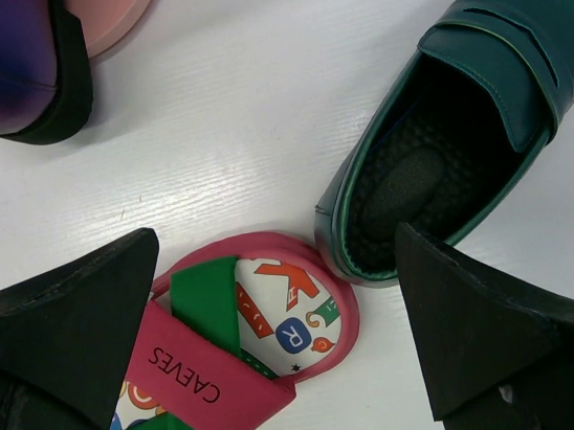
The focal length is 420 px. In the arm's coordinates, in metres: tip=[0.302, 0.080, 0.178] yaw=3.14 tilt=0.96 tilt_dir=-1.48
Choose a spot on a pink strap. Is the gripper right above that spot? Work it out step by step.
Pink strap: at (206, 387)
Going straight down, the gripper lands at: (310, 224)
Error right in the picture ≈ -0.053 m
Error up in the picture ≈ -0.087 m
Picture right, in the arm's axes = (cos(yaw), sin(yaw)) = (cos(3.14), sin(3.14)) = (-1.000, 0.002)
Picture up, in the arm's axes = (-sin(yaw), cos(yaw)) = (-0.002, -1.000)
Move = error right × picture right + error up × picture up = -0.053 × (-1.000, 0.002) + (-0.087) × (-0.002, -1.000) = (0.053, 0.087) m
Target = tip + move = (0.302, 0.080) + (0.053, 0.087) = (0.355, 0.167) m
Distance to move = √(0.053² + 0.087²) = 0.102 m
Lined up (within 0.02 m)? 0.102 ≥ 0.02, so no
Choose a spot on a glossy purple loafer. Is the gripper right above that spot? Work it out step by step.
Glossy purple loafer: at (20, 61)
Going straight down, the gripper lands at: (310, 224)
Error right in the picture ≈ -0.155 m
Error up in the picture ≈ 0.096 m
Picture right, in the arm's axes = (cos(yaw), sin(yaw)) = (cos(3.14), sin(3.14)) = (-1.000, 0.002)
Picture up, in the arm's axes = (-sin(yaw), cos(yaw)) = (-0.002, -1.000)
Move = error right × picture right + error up × picture up = -0.155 × (-1.000, 0.002) + 0.096 × (-0.002, -1.000) = (0.155, -0.096) m
Target = tip + move = (0.302, 0.080) + (0.155, -0.096) = (0.457, -0.016) m
Distance to move = √(0.155² + (-0.096)²) = 0.182 m
Lined up (within 0.02 m)? 0.182 ≥ 0.02, so no
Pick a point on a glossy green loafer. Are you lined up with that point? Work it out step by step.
Glossy green loafer: at (486, 90)
Going straight down, the gripper lands at: (310, 224)
Error right in the picture ≈ 0.093 m
Error up in the picture ≈ 0.065 m
Picture right, in the arm's axes = (cos(yaw), sin(yaw)) = (cos(3.14), sin(3.14)) = (-1.000, 0.002)
Picture up, in the arm's axes = (-sin(yaw), cos(yaw)) = (-0.002, -1.000)
Move = error right × picture right + error up × picture up = 0.093 × (-1.000, 0.002) + 0.065 × (-0.002, -1.000) = (-0.093, -0.065) m
Target = tip + move = (0.302, 0.080) + (-0.093, -0.065) = (0.209, 0.015) m
Distance to move = √((-0.093)² + (-0.065)²) = 0.113 m
Lined up (within 0.02 m)? 0.113 ≥ 0.02, so no
